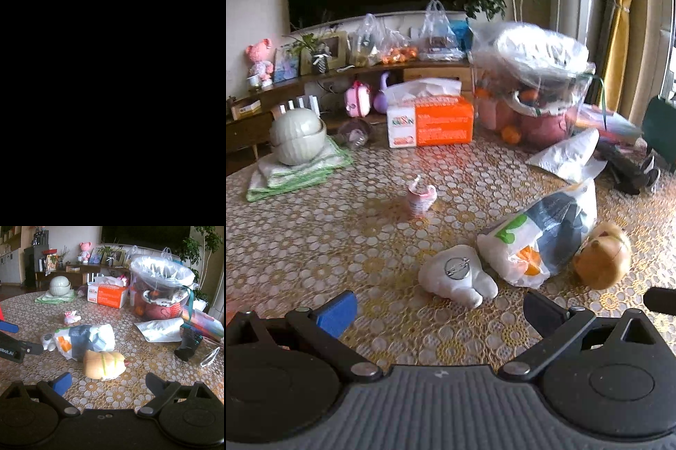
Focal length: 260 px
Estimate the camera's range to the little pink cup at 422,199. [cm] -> 26.1cm or so.
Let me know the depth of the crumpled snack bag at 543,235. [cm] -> I'd say 18.7cm.
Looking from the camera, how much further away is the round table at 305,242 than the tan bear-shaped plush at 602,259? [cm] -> Just about 5.9cm.
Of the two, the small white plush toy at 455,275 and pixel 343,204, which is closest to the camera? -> It's the small white plush toy at 455,275.
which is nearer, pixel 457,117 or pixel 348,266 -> Pixel 348,266 is nearer the lens.
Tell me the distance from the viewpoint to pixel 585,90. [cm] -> Its depth is about 35.8cm.
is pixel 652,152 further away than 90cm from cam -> No.
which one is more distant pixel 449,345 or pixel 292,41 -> I think pixel 292,41.
